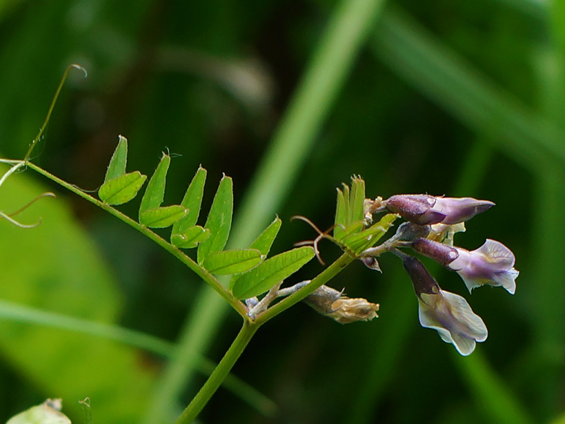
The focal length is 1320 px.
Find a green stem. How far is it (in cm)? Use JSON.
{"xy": [151, 237], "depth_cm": 17.9}
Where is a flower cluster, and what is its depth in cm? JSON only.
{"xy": [440, 249], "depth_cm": 17.1}
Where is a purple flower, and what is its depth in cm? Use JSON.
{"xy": [444, 309], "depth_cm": 17.4}
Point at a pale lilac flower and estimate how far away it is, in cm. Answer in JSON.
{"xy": [486, 266], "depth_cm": 17.4}
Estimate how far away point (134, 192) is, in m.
0.18
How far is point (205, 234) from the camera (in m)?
0.18
